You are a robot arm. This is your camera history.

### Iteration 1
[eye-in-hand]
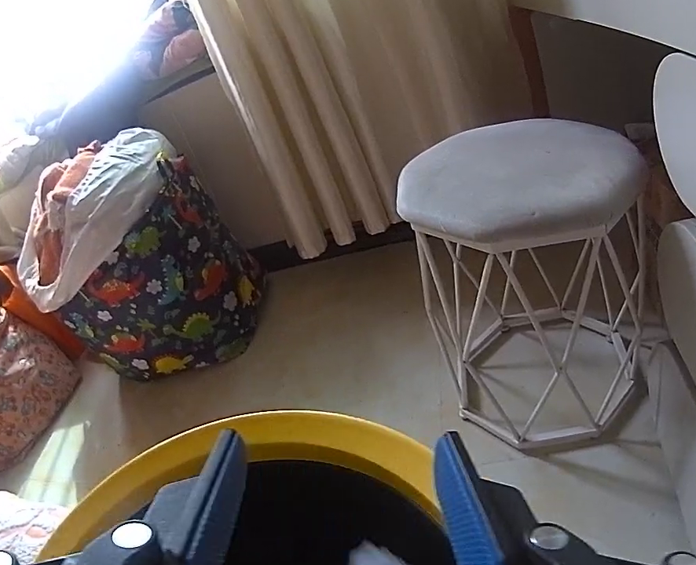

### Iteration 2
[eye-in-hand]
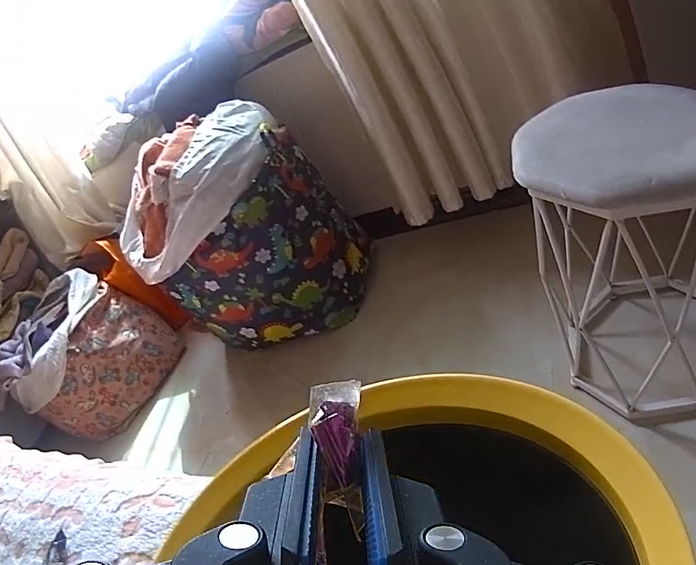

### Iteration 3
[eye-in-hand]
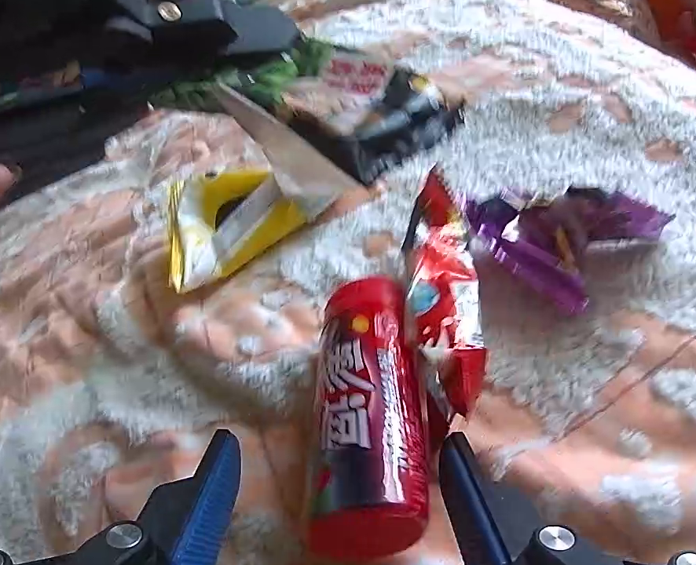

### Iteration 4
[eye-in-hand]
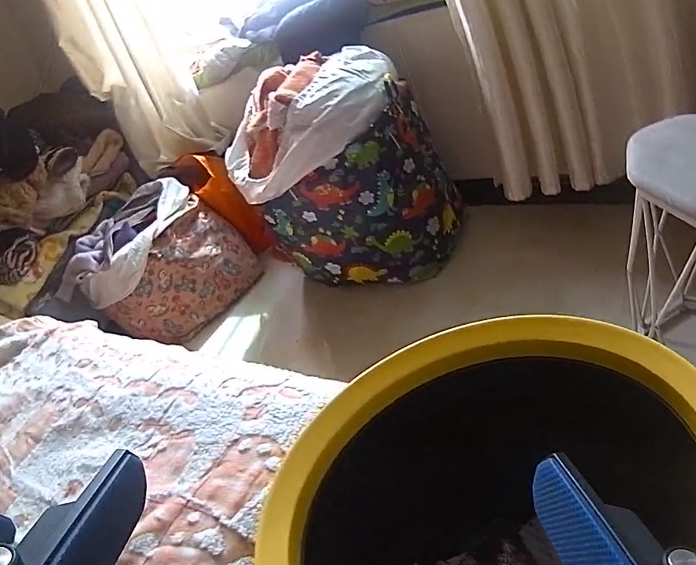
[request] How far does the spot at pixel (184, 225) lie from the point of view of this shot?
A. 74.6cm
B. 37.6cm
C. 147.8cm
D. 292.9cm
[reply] C
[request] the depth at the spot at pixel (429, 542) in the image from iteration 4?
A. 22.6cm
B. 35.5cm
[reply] B
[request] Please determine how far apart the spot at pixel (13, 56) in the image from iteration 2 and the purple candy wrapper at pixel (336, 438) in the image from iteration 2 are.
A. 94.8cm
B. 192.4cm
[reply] B
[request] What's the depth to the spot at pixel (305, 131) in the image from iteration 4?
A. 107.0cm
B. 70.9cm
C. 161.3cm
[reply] A
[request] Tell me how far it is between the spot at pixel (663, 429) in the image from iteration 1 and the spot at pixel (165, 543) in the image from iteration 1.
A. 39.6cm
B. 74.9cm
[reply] B
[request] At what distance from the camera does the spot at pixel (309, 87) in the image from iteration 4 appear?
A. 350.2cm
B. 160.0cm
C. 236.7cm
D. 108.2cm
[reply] D
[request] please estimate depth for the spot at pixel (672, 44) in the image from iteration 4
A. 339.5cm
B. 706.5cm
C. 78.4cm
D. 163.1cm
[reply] C
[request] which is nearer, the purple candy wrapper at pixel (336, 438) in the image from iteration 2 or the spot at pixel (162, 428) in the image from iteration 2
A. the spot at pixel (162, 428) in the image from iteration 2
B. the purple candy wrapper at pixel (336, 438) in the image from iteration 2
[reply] B
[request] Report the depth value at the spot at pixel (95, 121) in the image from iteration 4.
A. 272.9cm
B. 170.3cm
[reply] B
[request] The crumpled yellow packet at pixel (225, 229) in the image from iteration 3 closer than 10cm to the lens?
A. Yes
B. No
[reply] B
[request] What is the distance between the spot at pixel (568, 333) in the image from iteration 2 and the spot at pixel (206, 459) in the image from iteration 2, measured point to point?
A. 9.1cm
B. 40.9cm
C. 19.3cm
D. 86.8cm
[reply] D
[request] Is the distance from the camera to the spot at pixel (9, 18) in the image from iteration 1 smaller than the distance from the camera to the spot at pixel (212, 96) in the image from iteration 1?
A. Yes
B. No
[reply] B
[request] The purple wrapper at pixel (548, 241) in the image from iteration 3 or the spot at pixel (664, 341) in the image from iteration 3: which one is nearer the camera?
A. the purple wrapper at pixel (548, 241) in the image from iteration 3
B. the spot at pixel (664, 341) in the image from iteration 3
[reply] B
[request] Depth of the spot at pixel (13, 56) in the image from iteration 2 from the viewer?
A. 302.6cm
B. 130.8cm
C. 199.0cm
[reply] B
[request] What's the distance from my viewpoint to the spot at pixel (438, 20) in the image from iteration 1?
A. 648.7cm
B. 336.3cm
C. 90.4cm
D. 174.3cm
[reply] C
